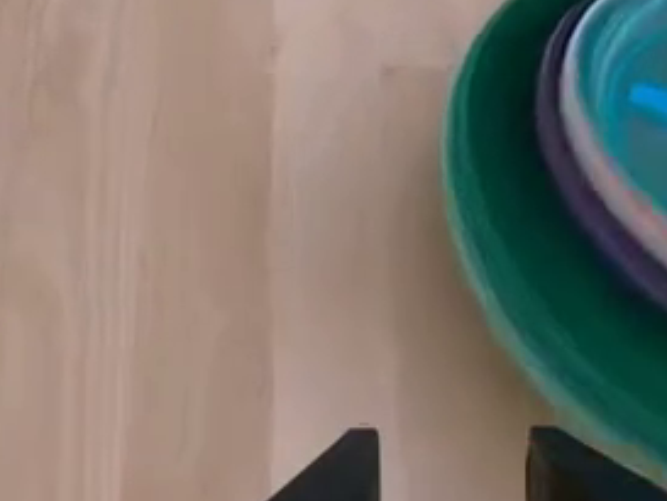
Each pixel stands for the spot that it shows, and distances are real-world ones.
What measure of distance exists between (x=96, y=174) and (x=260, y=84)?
80 mm

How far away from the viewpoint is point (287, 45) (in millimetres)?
358

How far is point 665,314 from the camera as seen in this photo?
0.868 ft

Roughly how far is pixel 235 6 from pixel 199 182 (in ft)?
0.311

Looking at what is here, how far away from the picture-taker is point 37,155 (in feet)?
1.015

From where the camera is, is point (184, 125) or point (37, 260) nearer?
point (37, 260)

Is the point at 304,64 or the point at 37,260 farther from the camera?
the point at 304,64

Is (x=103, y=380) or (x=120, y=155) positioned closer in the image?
(x=103, y=380)

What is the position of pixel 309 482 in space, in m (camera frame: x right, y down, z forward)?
(-0.003, 0.025, 0.084)

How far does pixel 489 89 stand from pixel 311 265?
3.74 inches

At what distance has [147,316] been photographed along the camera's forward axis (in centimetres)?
28.5

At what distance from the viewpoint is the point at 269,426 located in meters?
0.273

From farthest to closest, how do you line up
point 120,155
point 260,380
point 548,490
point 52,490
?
point 120,155, point 260,380, point 52,490, point 548,490

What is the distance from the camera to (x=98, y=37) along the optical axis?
34.2 centimetres

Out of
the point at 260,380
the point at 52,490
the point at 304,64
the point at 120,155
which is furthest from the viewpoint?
the point at 304,64

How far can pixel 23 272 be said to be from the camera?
0.936 ft

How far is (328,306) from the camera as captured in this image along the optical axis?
0.981 ft

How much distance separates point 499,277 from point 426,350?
50 millimetres

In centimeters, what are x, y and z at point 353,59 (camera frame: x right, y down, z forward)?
(0.9, -8.4, 36.0)

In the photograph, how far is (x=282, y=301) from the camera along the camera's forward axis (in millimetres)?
296

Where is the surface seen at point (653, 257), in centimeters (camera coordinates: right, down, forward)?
(10.6, 0.3, 25.9)

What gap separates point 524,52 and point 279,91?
0.335 ft

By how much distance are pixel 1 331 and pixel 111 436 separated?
5.3 centimetres
